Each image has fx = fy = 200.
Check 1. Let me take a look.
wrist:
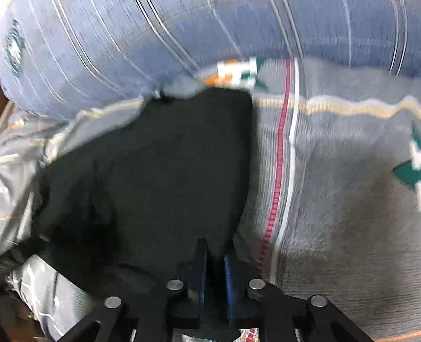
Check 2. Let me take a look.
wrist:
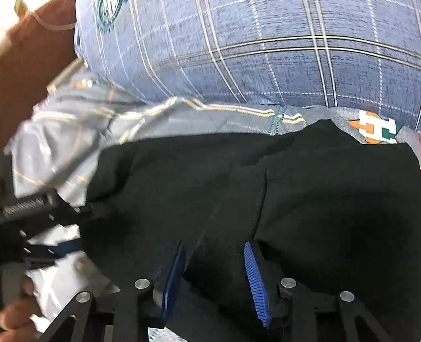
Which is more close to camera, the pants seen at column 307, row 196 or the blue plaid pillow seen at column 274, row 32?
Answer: the pants
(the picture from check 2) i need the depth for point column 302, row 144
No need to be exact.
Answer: around 16 cm
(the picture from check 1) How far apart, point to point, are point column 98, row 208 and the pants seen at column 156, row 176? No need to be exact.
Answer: around 8 cm
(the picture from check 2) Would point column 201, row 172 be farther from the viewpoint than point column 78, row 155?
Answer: no
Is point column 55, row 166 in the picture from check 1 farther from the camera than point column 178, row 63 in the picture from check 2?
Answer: no
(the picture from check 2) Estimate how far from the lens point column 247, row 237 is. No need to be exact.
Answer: around 12 cm
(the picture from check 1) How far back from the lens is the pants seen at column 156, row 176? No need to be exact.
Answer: around 17 cm
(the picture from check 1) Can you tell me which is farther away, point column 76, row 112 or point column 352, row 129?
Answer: point column 76, row 112
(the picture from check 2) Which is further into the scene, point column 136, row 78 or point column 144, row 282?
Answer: point column 136, row 78
